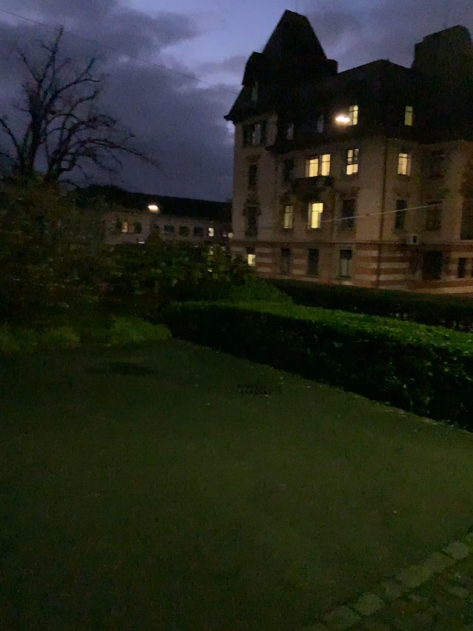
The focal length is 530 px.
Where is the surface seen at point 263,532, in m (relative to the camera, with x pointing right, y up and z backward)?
(0.16, -1.25, -2.94)

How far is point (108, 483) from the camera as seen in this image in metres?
3.46

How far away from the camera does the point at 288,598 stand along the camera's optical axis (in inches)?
94.1

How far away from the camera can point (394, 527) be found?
3049 mm

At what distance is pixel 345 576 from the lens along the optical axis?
256cm

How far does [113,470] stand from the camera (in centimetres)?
366

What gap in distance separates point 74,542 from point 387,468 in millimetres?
2287

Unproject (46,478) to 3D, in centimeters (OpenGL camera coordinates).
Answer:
(-125, -113, -349)

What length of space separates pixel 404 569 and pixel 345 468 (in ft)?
4.13

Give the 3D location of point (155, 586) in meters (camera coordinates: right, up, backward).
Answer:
(-0.37, -1.28, -2.43)

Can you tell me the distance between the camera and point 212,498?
10.9ft

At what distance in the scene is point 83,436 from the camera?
4.30 m

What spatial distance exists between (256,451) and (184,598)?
73.9 inches

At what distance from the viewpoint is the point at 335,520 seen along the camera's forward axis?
10.2ft

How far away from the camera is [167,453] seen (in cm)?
403
